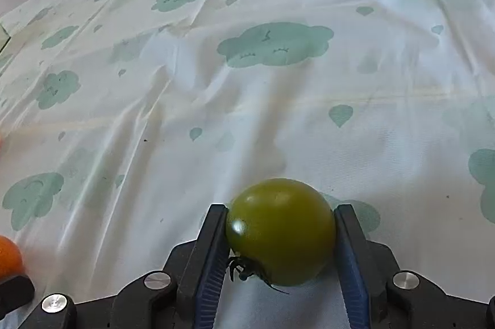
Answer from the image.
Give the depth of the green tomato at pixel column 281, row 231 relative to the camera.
0.099 m.

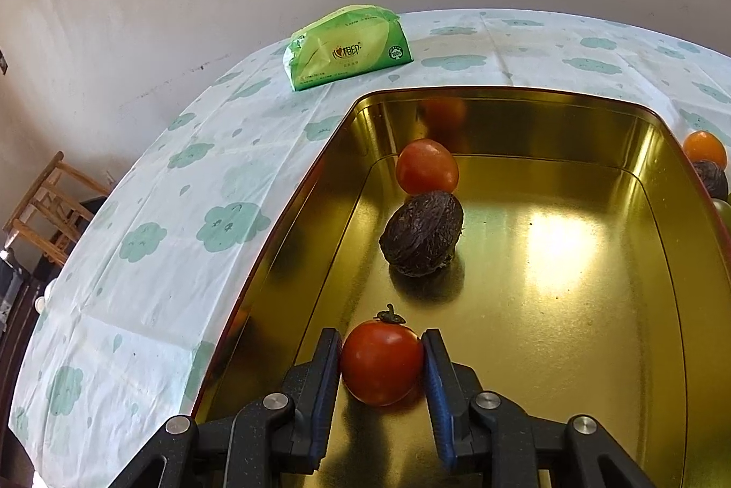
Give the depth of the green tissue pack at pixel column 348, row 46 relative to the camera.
0.297 m.

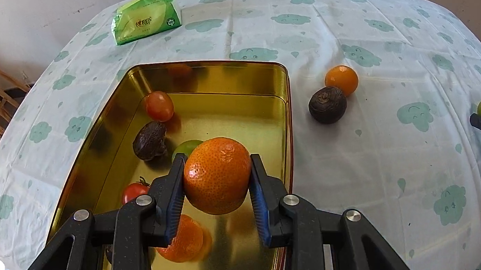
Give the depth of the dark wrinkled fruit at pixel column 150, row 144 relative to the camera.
0.184 m.

